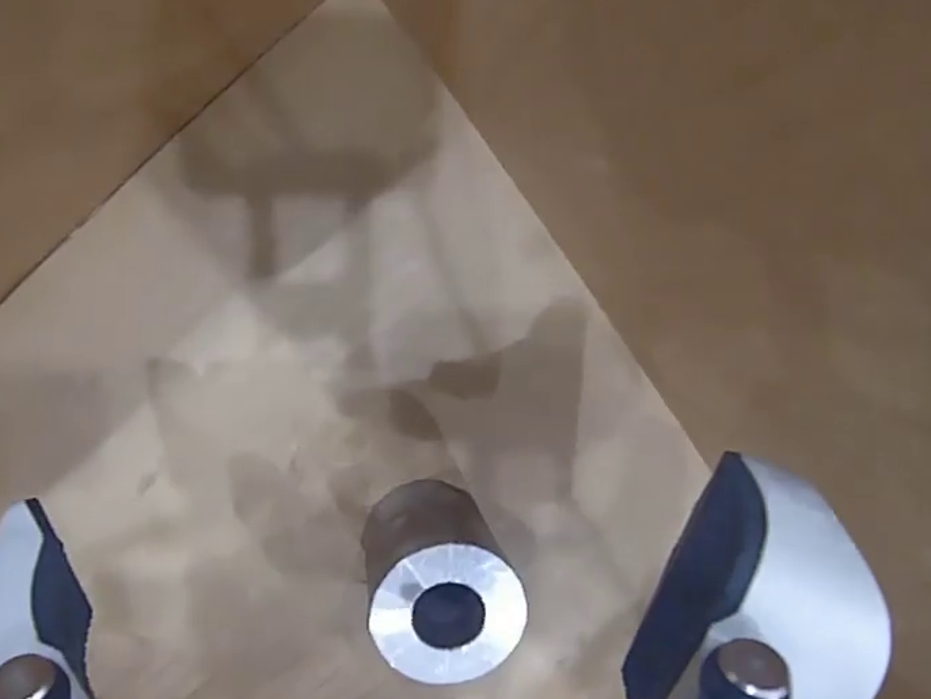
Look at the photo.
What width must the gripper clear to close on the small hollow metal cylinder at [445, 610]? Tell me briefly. The width across the small hollow metal cylinder at [445, 610] works out to 3.7 centimeters.
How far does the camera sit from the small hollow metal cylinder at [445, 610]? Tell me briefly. The distance from the camera to the small hollow metal cylinder at [445, 610] is 16.8 centimeters.
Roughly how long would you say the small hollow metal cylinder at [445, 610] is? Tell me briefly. The maximum extent of the small hollow metal cylinder at [445, 610] is roughly 5.6 centimeters.
